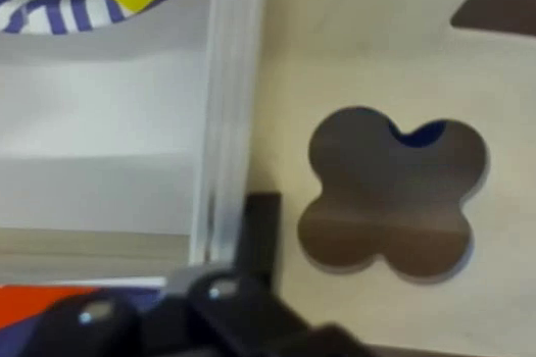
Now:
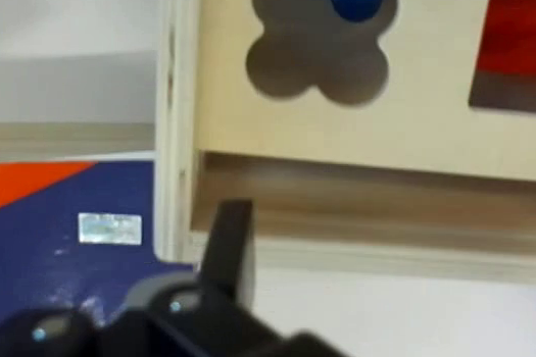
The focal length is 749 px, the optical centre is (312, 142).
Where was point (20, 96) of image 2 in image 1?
[20, 200]
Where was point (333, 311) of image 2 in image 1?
out of view
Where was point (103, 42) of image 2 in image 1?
[117, 145]
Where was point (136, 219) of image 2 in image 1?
hidden
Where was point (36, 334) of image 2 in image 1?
on the gripper
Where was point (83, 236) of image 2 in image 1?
out of view
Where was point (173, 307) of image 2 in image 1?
on the gripper
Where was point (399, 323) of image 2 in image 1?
out of view
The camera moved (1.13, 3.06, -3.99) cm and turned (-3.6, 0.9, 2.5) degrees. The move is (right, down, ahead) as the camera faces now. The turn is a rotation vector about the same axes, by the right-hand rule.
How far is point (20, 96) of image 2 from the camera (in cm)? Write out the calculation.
Same point in image 1: (20, 200)
Lens distortion: small
Corrected for the turn = (20, 200) rotated by (3.6, -0.9, -2.5) degrees = (9, 166)
Disparity in y = 166 - 96 = 70 px
Pixels from centre = 166 - 142 = 24 px
Depth = (focal length * move down - pixels from centre * move ahead) / disparity = (749 * 3.06 - 24 * (-3.99)) / 70 = (2291.94 - (-95.76)) / 70 = 2387.7 / 70 = 34.1 cm
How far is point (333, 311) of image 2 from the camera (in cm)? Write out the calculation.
Same point in image 1: out of view, so can't triangulate
Estimated depth ~ 37.9 cm
